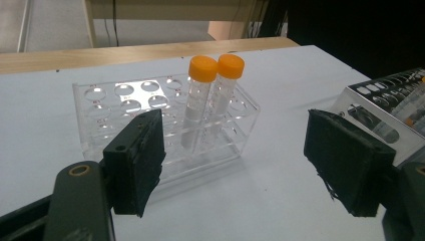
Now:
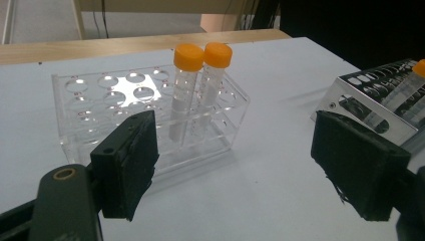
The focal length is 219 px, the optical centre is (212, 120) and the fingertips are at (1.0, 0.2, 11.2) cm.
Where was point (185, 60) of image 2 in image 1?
[200, 72]
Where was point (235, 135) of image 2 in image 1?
[244, 142]
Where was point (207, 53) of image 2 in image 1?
[221, 65]
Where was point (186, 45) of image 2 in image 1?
[201, 57]
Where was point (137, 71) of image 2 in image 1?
[151, 80]
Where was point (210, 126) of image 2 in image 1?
[221, 134]
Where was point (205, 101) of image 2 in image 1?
[217, 110]
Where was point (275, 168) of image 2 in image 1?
[283, 176]
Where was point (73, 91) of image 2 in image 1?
[92, 100]
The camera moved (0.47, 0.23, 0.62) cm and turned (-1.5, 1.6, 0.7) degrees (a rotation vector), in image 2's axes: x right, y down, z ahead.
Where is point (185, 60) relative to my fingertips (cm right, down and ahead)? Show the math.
In image 1: (200, 72)
Lens distortion: small
Corrected for the turn = (200, 72) rotated by (1.5, -1.6, -0.7) degrees = (193, 66)
Disparity in x = 193 - 185 = 8 px, too small to triangulate
Depth by eye ≈ 14.6 cm
Right of the camera = (x - centre x) · depth / focal length = (185 - 212) · 14.6 / 219 = -1.8 cm
Down from the camera = (y - centre y) · depth / focal length = (60 - 120) · 14.6 / 219 = -4.0 cm
Offset = (right, down, depth) - fingertips = (-1.8, -4.0, 14.6) - (1.0, 0.2, 11.2) = (-2.8, -4.2, 3.4) cm
Between the fingers? no
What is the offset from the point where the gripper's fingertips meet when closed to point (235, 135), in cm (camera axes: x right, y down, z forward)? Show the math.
In image 1: (244, 142)
Lens distortion: small
Corrected for the turn = (244, 142) rotated by (1.5, -1.6, -0.7) degrees = (238, 136)
Disparity in x = 238 - 235 = 3 px, too small to triangulate
Depth by eye ≈ 23.9 cm
Right of the camera = (x - centre x) · depth / focal length = (235 - 212) · 23.9 / 219 = 2.5 cm
Down from the camera = (y - centre y) · depth / focal length = (135 - 120) · 23.9 / 219 = 1.6 cm
Offset = (right, down, depth) - fingertips = (2.5, 1.6, 23.9) - (1.0, 0.2, 11.2) = (1.5, 1.4, 12.7) cm
Between the fingers? no
